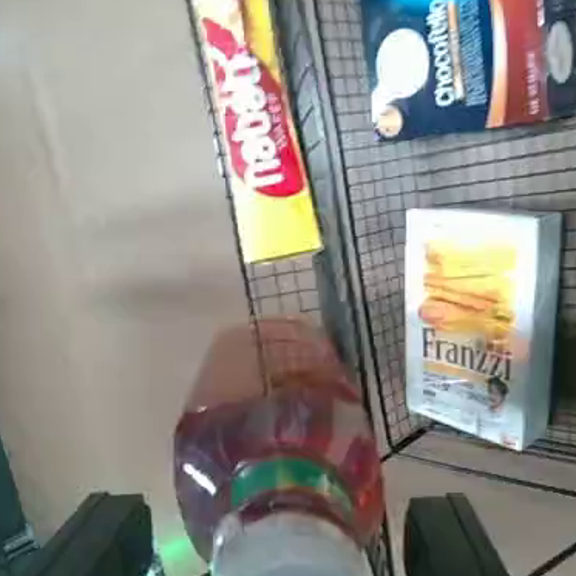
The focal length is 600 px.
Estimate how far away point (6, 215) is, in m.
1.091
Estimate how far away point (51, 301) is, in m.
1.053
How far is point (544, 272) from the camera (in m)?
0.370
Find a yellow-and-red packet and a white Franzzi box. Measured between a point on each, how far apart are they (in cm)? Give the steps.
Yellow-and-red packet: at (258, 128), depth ≈ 25.8 cm
White Franzzi box: at (482, 321), depth ≈ 39.3 cm
Difference in the image plane ≈ 15.8 cm
Depth difference = 39.3 - 25.8 = 13.5 cm
Straight-line distance = √(difference in the image plane² + depth difference²) = √(15.8² + 13.5²) = 20.8 cm
